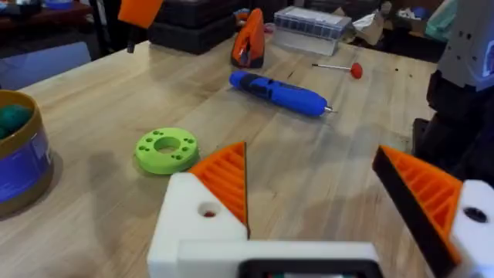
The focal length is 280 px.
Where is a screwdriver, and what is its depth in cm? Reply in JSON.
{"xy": [289, 96], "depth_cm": 52.7}
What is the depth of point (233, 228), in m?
0.125
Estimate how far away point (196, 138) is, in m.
0.459
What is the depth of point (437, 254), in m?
0.137
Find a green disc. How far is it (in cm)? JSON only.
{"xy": [167, 150], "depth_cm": 42.5}
